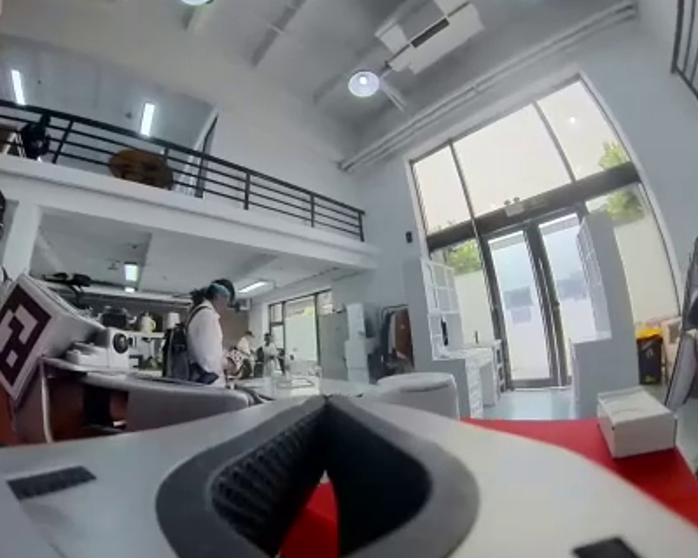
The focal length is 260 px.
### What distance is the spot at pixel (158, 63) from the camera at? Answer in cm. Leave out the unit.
241.2

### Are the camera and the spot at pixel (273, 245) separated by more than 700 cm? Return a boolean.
false

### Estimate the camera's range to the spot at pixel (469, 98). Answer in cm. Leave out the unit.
326.4

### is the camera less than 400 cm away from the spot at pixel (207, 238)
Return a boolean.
true

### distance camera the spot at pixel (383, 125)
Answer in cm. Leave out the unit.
423.5

